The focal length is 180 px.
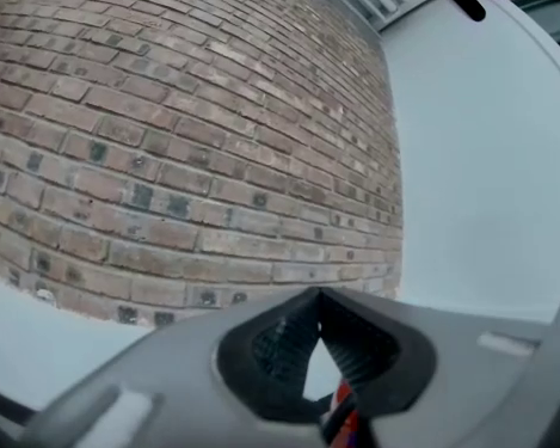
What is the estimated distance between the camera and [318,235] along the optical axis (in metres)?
0.523

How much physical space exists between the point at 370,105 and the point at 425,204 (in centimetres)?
58.4

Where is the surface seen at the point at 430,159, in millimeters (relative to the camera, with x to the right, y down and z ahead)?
(763, -315, 684)

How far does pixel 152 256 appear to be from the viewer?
329mm

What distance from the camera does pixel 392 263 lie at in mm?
724

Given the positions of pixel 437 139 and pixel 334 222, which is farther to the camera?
pixel 437 139

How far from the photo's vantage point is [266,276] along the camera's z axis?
17.44 inches

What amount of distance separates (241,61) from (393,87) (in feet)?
3.653

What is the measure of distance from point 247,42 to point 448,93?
1063mm

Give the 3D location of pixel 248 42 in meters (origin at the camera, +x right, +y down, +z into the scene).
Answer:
(-0.126, -0.570, 0.409)

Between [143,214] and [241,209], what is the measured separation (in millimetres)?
205

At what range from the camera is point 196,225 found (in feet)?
1.219

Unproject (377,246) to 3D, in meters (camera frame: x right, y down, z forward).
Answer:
(0.396, 0.102, 0.671)

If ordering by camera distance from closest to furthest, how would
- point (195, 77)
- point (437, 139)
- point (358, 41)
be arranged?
point (195, 77), point (437, 139), point (358, 41)

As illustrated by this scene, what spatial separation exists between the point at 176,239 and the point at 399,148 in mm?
1114

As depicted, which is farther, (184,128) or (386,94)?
(386,94)

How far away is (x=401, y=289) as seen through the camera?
2.487 ft

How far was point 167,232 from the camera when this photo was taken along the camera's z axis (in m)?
0.344

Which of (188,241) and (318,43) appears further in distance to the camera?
(318,43)

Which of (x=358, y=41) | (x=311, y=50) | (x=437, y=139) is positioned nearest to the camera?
(x=311, y=50)

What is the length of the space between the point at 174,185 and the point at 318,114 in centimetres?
49.8

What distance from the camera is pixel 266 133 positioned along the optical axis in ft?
1.472

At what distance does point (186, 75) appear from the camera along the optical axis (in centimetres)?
34.0
